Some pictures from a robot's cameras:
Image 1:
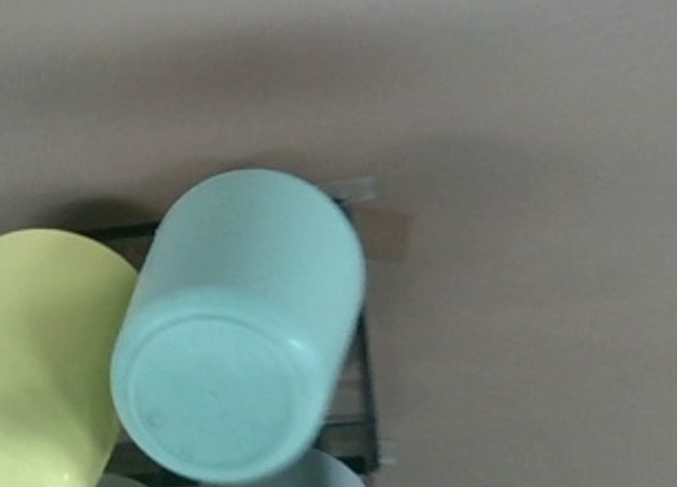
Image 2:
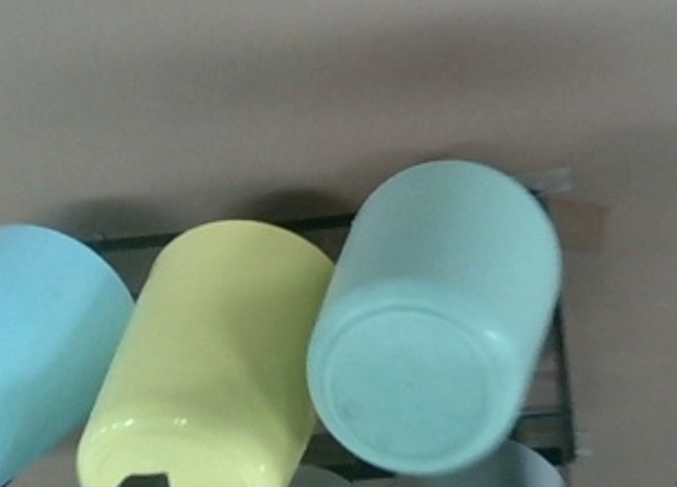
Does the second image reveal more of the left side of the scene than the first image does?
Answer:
yes
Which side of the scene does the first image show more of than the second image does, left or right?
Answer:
right
